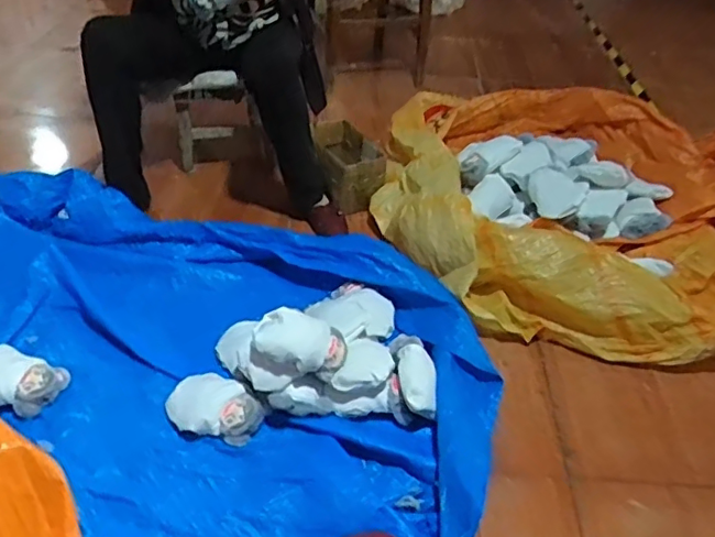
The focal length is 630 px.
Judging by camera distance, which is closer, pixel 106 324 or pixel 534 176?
pixel 106 324

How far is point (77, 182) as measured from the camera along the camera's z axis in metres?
1.538

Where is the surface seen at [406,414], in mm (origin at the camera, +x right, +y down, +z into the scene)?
(92, 274, 1183)

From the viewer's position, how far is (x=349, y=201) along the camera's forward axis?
1.614 m

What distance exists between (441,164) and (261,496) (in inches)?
34.98

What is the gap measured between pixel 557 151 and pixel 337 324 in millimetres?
831

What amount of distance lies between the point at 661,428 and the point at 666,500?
185 mm

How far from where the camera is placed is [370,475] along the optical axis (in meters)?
1.113

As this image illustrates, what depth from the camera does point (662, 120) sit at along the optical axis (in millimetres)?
1878

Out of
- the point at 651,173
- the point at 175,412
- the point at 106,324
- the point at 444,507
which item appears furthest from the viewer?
the point at 651,173

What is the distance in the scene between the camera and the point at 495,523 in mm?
1043

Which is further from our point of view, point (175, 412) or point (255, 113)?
point (255, 113)

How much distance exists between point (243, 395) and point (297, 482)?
19.2cm

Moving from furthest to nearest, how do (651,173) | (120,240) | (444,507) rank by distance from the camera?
1. (651,173)
2. (120,240)
3. (444,507)

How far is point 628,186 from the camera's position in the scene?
1.633 meters

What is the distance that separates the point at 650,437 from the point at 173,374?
96.4 centimetres

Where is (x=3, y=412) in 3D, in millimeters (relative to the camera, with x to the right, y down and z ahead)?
(-626, 254, 1111)

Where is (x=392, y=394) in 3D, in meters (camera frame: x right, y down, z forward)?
(0.065, 0.238, 1.187)

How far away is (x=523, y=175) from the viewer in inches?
62.50

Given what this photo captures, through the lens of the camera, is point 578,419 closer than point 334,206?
Yes

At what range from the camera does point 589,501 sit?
112.8 cm

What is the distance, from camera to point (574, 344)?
1414 millimetres

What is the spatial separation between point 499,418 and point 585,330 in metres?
0.358
